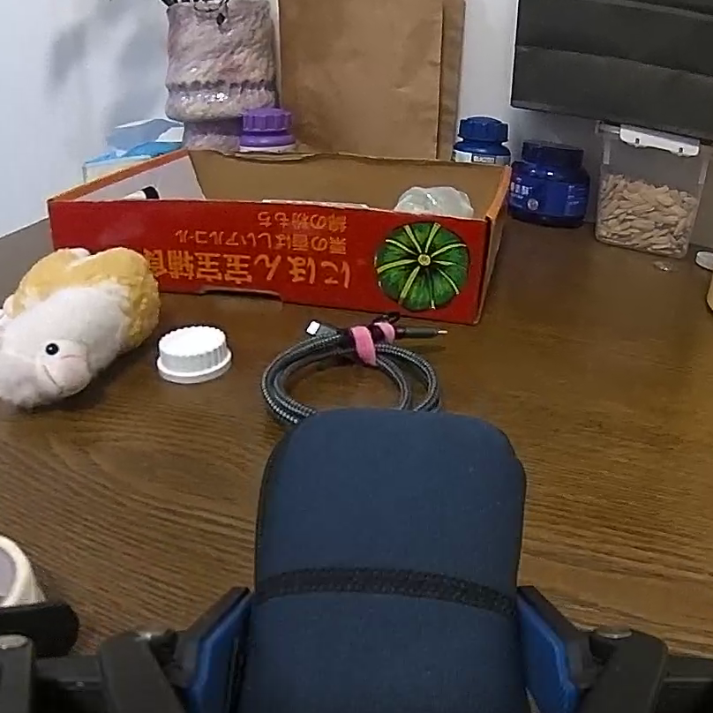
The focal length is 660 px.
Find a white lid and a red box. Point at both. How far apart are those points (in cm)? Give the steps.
White lid: pixel (192, 353), depth ~ 33.3 cm
Red box: pixel (300, 229), depth ~ 39.7 cm
Offset across the image ~ 10.0 cm
Depth offset = 39.7 - 33.3 = 6.4 cm
Distance = sqrt(offset across the image**2 + depth offset**2) = sqrt(10.0**2 + 6.4**2) = 11.9 cm
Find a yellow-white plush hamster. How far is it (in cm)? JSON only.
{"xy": [79, 309], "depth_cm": 30.8}
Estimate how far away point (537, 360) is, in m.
0.377
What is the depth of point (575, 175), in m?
0.622
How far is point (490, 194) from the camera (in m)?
0.567
